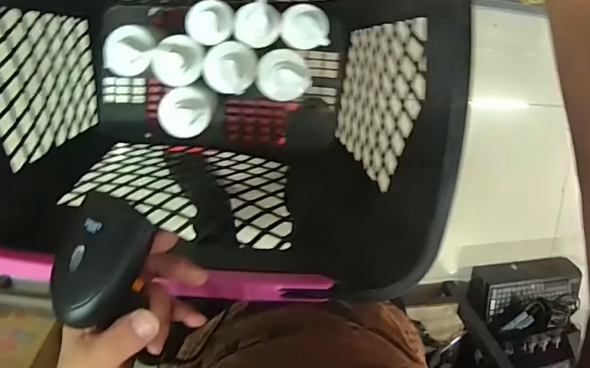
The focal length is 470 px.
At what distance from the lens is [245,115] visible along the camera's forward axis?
34.17 inches

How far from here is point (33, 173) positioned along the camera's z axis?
1.986 ft

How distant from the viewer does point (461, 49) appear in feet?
1.379

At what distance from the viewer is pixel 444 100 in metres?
0.450

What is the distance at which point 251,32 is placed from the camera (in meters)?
0.625

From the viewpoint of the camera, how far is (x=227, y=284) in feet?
1.584

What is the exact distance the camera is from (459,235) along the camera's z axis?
163.9cm

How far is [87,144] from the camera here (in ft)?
2.533

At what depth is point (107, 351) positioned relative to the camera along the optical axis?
0.278m
